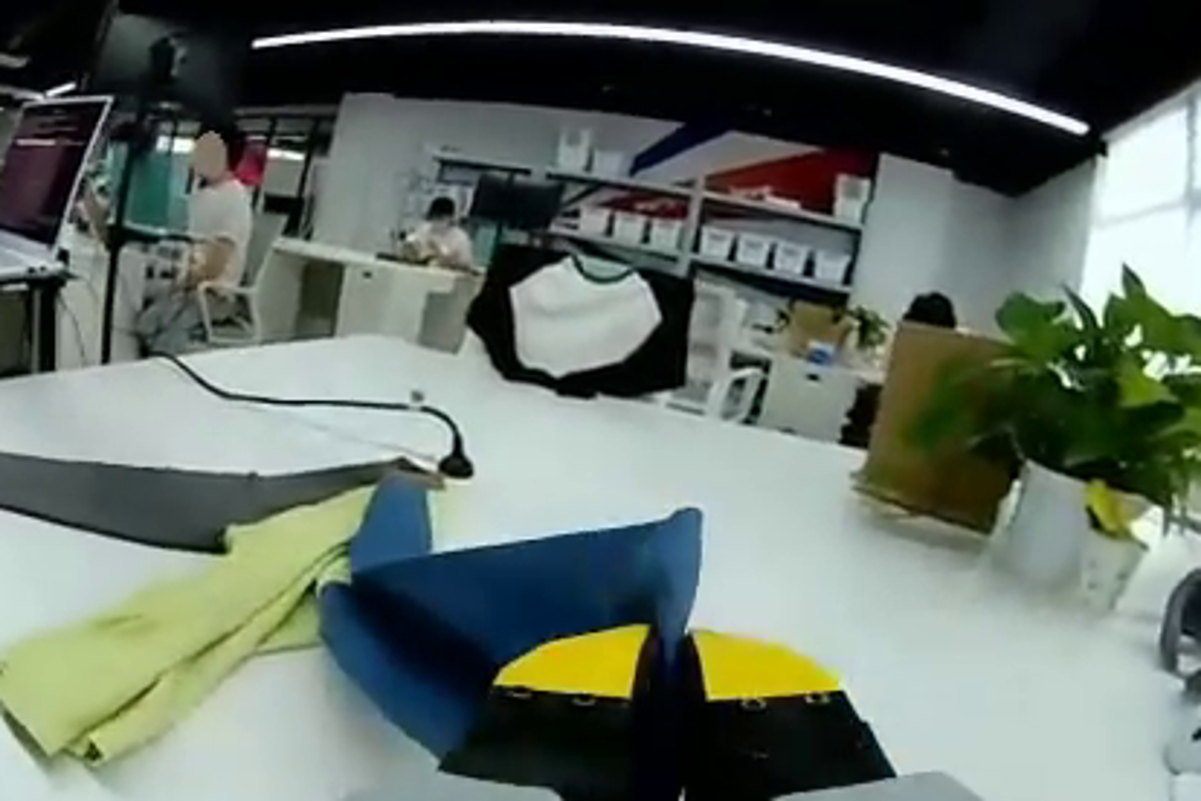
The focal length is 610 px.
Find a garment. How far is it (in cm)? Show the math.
Pixel: (564, 326)
Endpoints: (473, 304), (686, 348)
Apparent span = sqrt((686 - 473)**2 + (348 - 304)**2) = 217 px
Physical span ~ 46.1 cm
Distance from the camera = focal length * physical span / apparent span = 610 * 46.1 / 217 = 129.6 cm
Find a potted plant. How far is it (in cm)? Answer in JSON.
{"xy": [1112, 396], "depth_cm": 48.9}
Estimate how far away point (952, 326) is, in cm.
264.9
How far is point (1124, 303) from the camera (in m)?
0.509
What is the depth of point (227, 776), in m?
0.161
